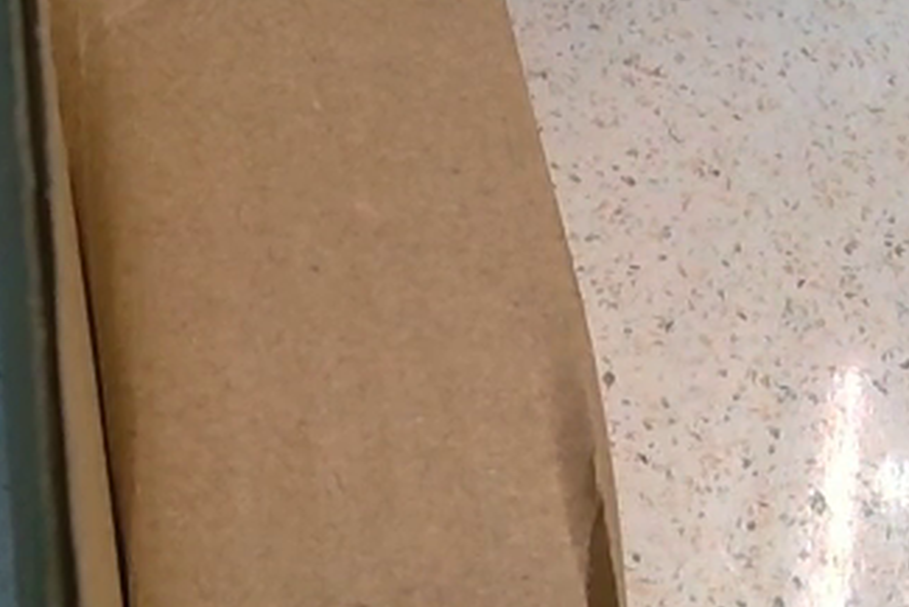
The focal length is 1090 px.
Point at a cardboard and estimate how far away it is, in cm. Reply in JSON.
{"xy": [275, 216], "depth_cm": 8.6}
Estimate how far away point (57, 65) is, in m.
0.087
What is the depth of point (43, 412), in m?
0.069
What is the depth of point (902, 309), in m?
0.309
